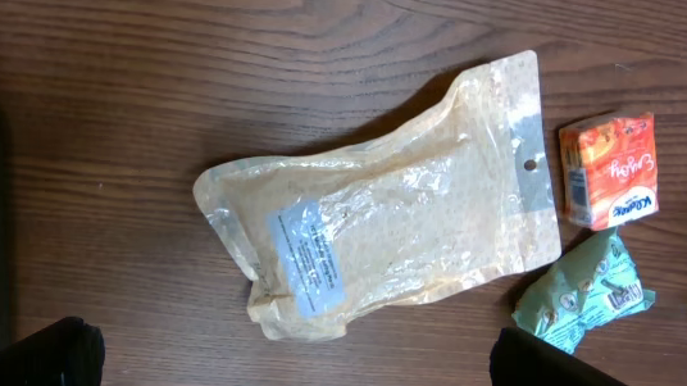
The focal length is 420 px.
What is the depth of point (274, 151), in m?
0.279
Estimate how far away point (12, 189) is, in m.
0.266
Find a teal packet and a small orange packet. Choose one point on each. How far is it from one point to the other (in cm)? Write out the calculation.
Teal packet: pixel (588, 291), depth ≈ 29.5 cm
Small orange packet: pixel (608, 142), depth ≈ 27.7 cm
Gap in the image plane ≈ 10.4 cm
Depth gap = 29.5 - 27.7 = 1.8 cm
Straight-line distance = √(gap in the image plane² + depth gap²) = √(10.4² + 1.8²) = 10.6 cm
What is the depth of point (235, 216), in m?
0.257
